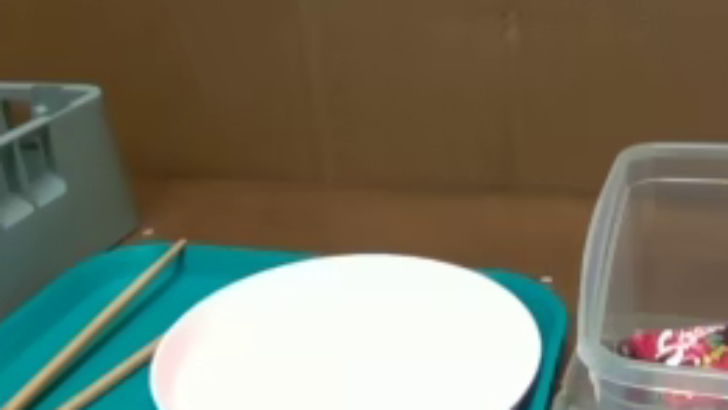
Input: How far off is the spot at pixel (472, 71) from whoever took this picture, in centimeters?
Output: Around 61.9cm.
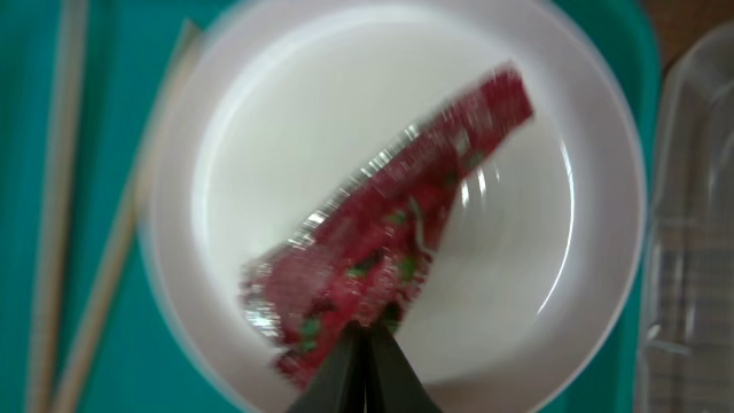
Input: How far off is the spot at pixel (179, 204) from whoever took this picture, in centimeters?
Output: Around 16.0cm.
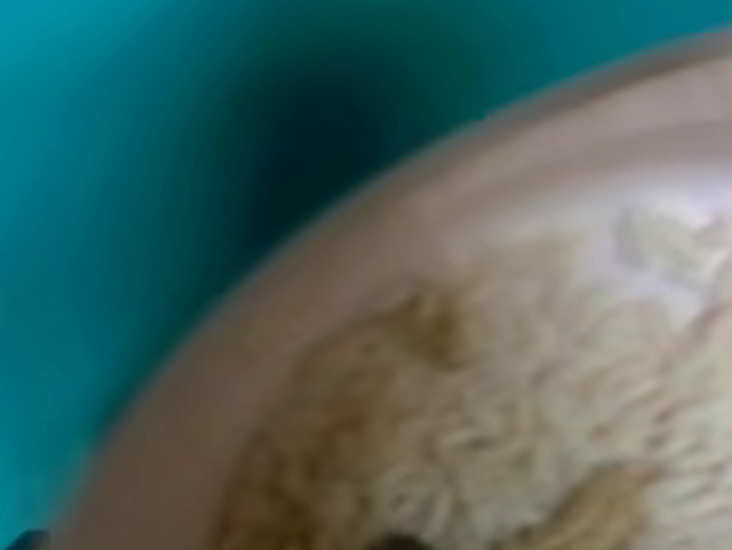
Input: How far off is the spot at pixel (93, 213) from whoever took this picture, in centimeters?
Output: Around 10.2cm.
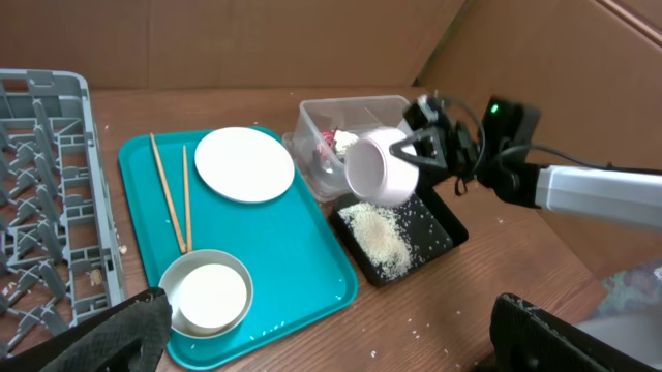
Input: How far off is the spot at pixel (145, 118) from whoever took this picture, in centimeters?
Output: Around 64.6cm.
